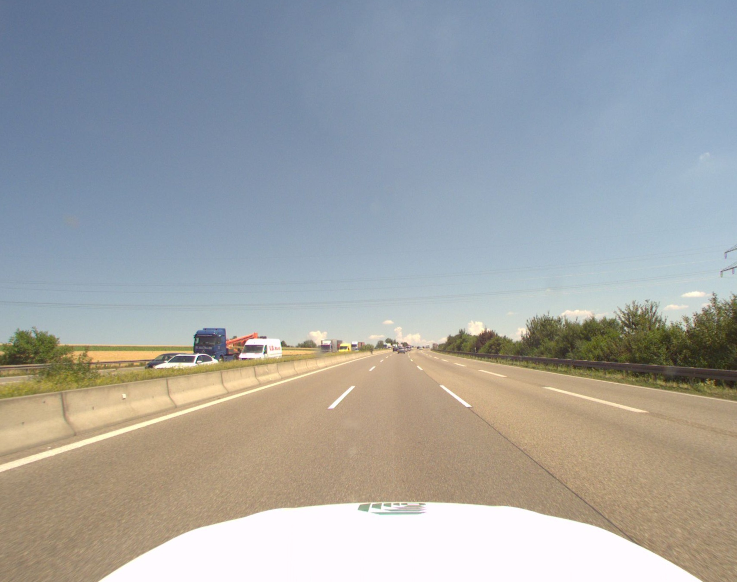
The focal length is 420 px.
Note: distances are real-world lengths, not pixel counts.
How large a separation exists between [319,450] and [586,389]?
1192 cm

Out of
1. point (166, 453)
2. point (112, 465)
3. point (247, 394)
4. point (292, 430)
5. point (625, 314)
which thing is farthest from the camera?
point (625, 314)

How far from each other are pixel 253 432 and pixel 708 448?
7.40m

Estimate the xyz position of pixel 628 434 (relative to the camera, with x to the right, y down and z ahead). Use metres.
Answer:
(4.61, 2.48, 6.89)

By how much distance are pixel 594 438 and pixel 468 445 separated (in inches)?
88.7

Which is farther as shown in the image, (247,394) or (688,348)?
(688,348)

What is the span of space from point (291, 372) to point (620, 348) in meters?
19.9

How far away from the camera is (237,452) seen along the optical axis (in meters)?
6.10

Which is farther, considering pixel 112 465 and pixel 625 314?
pixel 625 314

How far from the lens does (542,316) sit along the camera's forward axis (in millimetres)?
42955

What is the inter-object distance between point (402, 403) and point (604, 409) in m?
5.02

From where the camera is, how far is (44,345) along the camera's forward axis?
39832mm

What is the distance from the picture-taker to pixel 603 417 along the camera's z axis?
28.0ft

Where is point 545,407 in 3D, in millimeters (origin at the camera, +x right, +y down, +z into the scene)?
(4502, 2919, 10098)

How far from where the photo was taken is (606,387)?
48.0 ft

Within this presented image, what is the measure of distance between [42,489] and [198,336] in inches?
1640

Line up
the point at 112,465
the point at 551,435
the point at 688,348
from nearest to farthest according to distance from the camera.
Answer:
the point at 112,465 → the point at 551,435 → the point at 688,348

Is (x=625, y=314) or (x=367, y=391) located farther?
(x=625, y=314)

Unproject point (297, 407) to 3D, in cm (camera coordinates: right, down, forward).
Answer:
(-184, 303, 1073)

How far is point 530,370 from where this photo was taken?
25753mm

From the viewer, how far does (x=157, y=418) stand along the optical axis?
9490 mm

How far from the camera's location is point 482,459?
17.5ft

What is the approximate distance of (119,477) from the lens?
16.2ft
